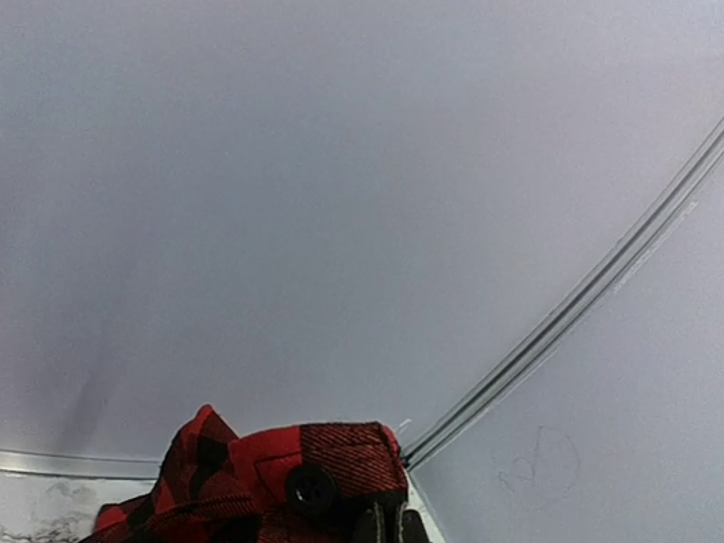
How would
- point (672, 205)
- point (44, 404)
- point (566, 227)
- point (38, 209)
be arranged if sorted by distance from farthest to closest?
point (672, 205)
point (566, 227)
point (44, 404)
point (38, 209)

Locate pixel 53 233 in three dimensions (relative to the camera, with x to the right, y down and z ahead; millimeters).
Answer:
(-199, -26, 253)

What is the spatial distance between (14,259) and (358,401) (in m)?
0.428

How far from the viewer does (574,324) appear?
2.116 ft

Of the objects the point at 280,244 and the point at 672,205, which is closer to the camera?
the point at 280,244

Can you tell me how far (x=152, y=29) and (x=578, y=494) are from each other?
71.8cm

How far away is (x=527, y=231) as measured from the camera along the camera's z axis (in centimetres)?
47.7

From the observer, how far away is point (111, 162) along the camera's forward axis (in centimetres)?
24.5

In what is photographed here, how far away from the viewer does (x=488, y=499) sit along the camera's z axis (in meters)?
0.665

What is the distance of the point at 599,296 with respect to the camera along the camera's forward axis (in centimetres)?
62.3

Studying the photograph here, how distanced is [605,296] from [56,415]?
70.9 centimetres

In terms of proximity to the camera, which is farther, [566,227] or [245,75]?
[566,227]

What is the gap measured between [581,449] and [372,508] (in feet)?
2.061

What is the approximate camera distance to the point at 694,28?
1.176 ft

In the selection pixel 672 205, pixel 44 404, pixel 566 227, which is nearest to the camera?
pixel 44 404

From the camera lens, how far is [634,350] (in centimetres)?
57.0

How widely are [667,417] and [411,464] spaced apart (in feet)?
1.455

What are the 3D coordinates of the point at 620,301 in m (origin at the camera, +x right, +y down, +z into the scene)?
(0.379, 0.042, 0.602)

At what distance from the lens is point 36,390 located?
0.322 metres

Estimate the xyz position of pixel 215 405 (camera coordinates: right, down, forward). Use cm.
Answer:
(-15.2, 13.6, 44.4)

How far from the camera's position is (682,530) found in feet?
1.448

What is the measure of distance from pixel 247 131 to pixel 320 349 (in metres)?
0.248
